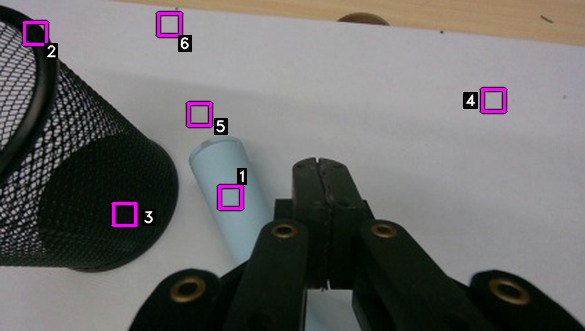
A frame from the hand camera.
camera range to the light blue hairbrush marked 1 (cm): 14
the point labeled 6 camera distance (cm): 23
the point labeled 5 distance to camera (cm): 20
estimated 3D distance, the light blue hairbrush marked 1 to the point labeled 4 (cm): 17
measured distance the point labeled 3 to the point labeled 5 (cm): 8
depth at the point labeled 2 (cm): 10
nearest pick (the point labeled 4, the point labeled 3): point labeled 3
